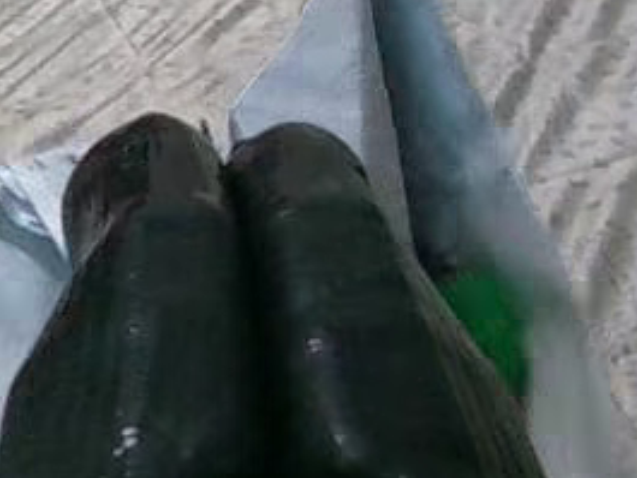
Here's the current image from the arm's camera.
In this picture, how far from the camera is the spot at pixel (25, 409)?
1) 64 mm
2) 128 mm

1) 64 mm

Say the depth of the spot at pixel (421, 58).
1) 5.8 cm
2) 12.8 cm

2) 12.8 cm

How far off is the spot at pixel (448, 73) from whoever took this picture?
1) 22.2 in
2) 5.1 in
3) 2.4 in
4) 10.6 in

2) 5.1 in

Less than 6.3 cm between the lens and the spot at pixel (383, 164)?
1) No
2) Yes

1) No

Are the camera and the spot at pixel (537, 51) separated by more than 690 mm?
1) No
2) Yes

1) No

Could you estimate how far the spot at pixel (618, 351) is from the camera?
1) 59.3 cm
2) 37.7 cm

2) 37.7 cm

